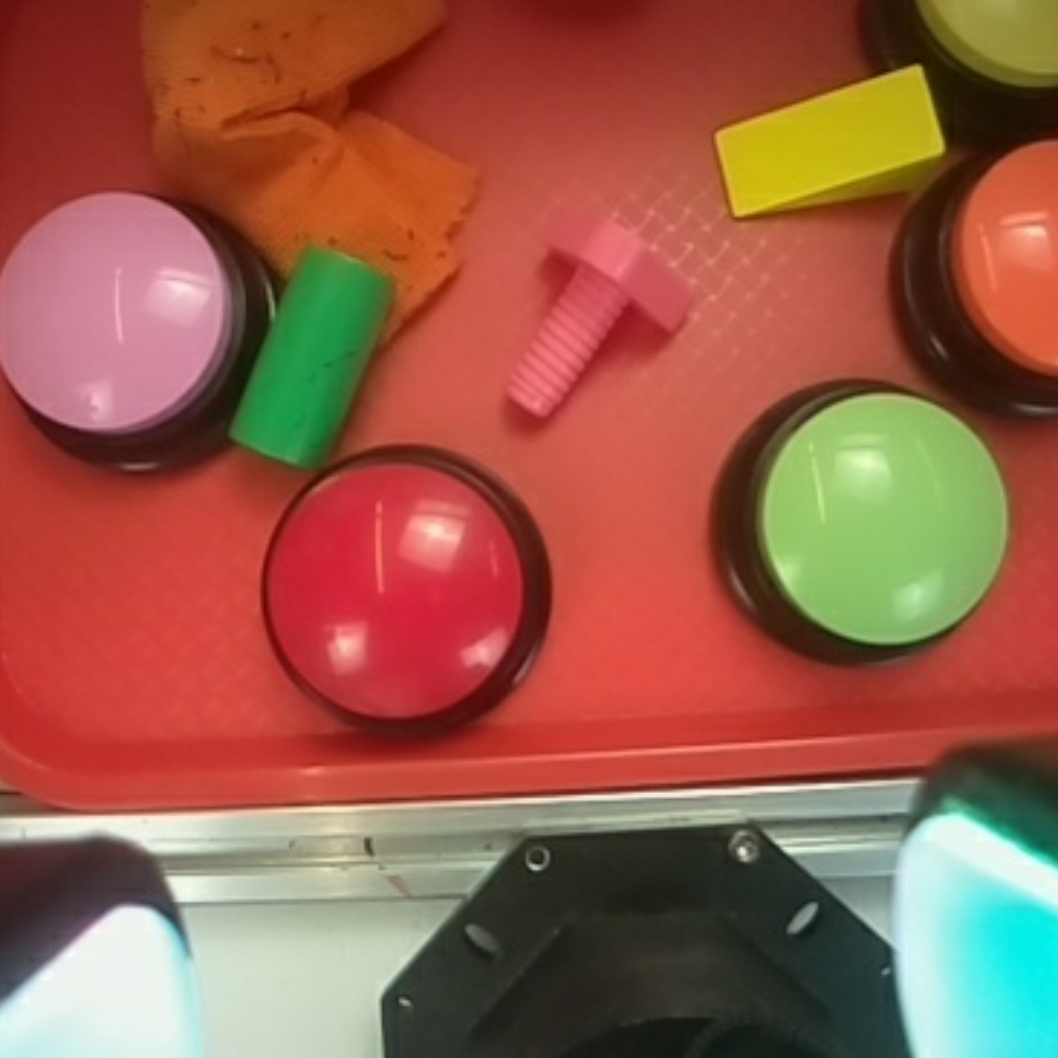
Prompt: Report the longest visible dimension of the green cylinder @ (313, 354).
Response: 6.1 centimeters.

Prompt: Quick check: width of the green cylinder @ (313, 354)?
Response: 2.8 centimeters.

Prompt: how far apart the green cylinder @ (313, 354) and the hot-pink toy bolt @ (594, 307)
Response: 8.1 centimeters.

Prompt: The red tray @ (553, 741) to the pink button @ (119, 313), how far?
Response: 17.7 centimeters.

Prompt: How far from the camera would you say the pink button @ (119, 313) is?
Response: 26.7 centimeters.

